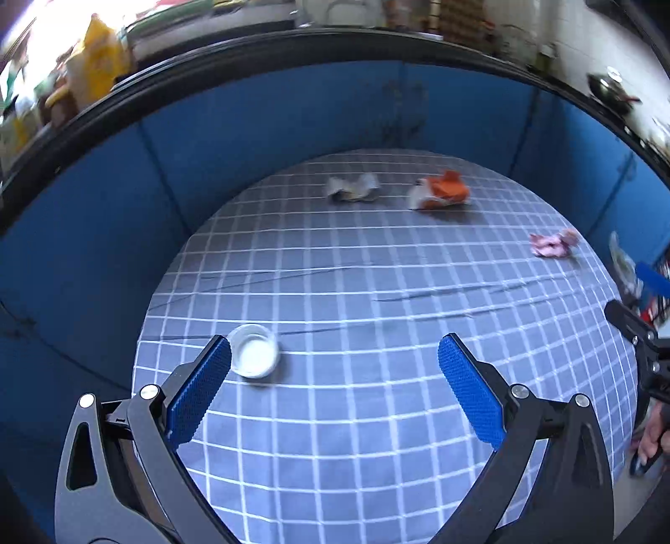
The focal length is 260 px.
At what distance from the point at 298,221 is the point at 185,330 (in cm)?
15.8

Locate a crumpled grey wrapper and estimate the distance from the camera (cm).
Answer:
(354,188), 28.6 cm

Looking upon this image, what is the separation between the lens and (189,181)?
0.874 ft

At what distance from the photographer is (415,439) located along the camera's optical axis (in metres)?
0.143

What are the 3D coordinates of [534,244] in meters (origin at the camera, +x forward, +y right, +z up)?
(0.243, 0.243, 0.030)

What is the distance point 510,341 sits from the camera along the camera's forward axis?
0.182 meters

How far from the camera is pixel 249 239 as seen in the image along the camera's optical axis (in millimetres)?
255

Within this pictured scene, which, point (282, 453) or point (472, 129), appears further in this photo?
point (472, 129)

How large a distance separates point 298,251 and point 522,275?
0.237 metres

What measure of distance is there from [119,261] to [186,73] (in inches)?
9.79

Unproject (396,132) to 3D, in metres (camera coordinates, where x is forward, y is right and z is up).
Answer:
(0.396, 0.108, 0.237)

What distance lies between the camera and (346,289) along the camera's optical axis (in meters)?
0.218

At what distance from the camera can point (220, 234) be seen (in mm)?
261

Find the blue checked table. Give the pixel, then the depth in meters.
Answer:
(377, 419), 0.155 meters

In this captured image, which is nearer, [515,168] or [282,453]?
[282,453]

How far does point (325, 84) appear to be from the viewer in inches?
10.67

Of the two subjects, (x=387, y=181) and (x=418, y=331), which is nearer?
(x=418, y=331)

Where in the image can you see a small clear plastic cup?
(254, 350)

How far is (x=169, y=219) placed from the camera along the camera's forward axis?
0.278 metres

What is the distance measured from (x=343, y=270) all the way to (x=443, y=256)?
100 mm

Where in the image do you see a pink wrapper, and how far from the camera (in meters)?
[551,244], 0.241 meters
